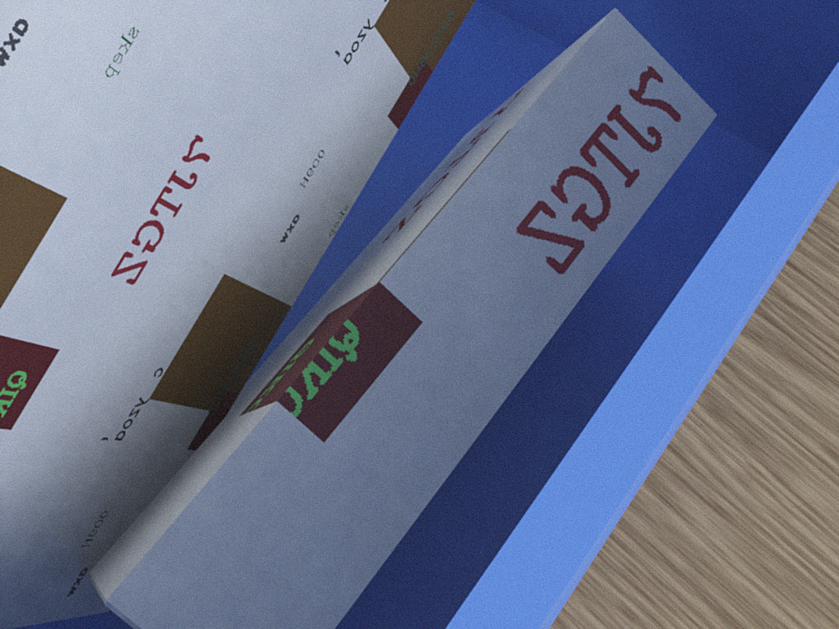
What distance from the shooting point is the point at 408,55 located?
0.23 meters

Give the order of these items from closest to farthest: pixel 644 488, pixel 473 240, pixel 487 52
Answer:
pixel 473 240
pixel 644 488
pixel 487 52

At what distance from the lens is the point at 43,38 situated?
13.9cm

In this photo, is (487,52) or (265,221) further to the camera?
(487,52)

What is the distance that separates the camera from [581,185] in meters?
0.22

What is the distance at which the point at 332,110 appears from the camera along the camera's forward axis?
0.702 feet

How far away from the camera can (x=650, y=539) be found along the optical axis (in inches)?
10.57

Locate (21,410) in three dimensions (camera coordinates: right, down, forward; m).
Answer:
(-0.073, 0.018, 0.176)

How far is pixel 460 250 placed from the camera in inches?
8.00

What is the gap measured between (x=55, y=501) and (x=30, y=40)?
0.332ft

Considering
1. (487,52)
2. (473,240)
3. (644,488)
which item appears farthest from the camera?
(487,52)

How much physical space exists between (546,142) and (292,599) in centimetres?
11.1

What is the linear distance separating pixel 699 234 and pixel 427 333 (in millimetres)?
148

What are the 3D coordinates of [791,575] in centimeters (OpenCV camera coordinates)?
(10.2, 7.1, 26.3)

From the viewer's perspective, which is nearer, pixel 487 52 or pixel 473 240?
pixel 473 240

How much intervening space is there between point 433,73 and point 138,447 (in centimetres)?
18.6

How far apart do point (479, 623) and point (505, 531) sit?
176mm

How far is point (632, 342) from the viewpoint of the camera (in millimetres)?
293

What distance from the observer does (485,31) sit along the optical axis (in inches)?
13.90

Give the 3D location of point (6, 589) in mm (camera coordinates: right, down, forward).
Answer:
(-86, 57, 200)

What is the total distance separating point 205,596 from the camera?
173mm
